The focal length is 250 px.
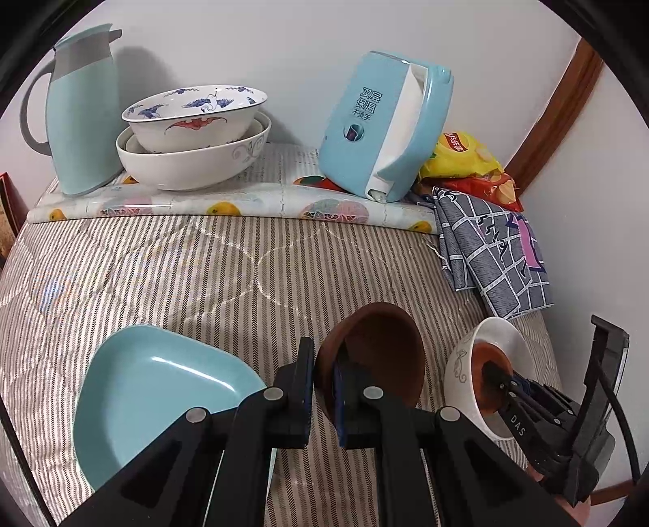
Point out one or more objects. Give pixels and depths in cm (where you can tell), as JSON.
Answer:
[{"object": "pale blue jug", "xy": [77, 118]}, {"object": "fruit-print mat", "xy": [243, 203], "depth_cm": 24.4}, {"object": "light blue plate", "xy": [154, 401], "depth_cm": 13.6}, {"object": "brown bowl", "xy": [377, 345], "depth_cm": 13.7}]

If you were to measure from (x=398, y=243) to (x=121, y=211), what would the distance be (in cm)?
33.9

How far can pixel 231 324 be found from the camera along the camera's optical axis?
0.20m

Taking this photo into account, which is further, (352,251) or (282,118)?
(282,118)

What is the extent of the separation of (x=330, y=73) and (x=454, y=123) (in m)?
0.27

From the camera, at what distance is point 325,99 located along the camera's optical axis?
0.32 metres

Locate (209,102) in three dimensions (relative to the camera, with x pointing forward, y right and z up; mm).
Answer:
(268, -162, 263)

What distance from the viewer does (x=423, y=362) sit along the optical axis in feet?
0.43

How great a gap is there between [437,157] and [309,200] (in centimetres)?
24.3

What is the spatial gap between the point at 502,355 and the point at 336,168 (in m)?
0.30

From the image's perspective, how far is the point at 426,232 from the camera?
0.32 metres

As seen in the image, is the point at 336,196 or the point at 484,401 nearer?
the point at 484,401

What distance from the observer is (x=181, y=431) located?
56 mm

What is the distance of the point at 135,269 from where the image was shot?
194mm

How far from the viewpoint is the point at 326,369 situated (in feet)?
0.33

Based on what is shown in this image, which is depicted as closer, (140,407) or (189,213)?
(140,407)

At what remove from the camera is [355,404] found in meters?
0.07

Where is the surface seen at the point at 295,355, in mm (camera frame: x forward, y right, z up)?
(198, -21, -60)
